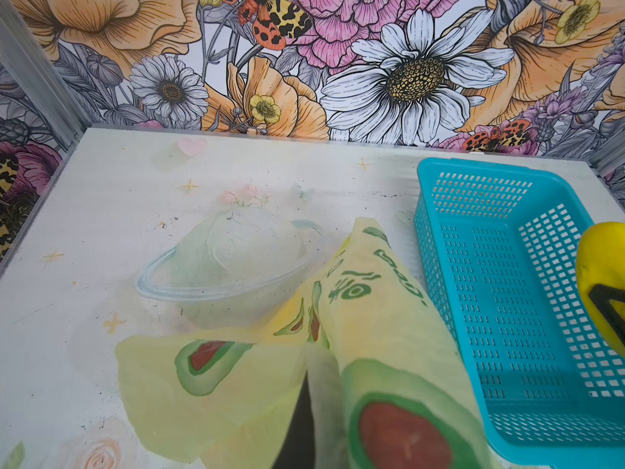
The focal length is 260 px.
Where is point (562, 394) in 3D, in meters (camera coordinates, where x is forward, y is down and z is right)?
(0.354, 0.206, 0.344)

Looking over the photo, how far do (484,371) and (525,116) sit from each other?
0.507 m

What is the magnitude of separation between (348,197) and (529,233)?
32.8 cm

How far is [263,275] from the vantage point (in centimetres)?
39.9

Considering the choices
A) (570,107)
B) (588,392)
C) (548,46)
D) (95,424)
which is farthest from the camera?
(570,107)

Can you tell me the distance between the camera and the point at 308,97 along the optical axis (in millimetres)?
502

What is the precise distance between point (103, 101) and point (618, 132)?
44.07 inches

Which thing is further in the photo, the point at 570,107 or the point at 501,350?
the point at 570,107

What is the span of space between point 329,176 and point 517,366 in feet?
1.341

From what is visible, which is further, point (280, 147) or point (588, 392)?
point (280, 147)

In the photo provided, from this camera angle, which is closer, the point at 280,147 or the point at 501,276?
the point at 501,276

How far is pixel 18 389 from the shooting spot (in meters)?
0.310

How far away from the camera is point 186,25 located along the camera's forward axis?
40.3 cm

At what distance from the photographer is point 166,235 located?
1.362ft

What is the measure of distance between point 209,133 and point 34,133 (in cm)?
27.4

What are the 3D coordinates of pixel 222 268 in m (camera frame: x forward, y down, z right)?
(0.398, 0.046, -0.134)

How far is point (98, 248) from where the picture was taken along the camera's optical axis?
395 mm

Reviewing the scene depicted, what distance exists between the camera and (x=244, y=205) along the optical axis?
0.456 meters

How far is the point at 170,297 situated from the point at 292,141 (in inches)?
13.89

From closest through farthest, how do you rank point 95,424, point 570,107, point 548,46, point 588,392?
1. point 95,424
2. point 588,392
3. point 548,46
4. point 570,107

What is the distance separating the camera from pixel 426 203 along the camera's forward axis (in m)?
0.363

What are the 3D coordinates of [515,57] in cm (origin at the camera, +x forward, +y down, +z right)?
(44.3, -29.5, 36.3)

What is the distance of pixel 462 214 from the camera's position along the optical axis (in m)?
0.474
